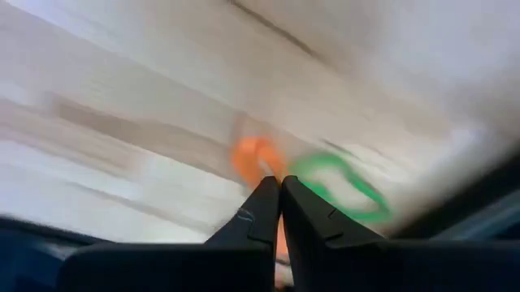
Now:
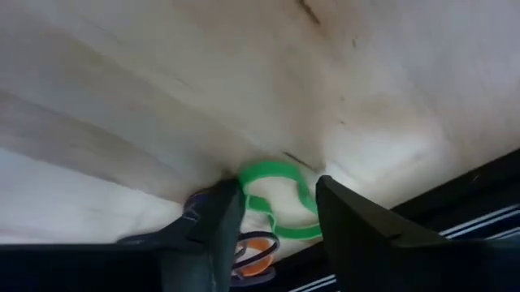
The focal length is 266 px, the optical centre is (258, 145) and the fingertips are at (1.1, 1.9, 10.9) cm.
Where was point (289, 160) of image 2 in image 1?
[334, 149]
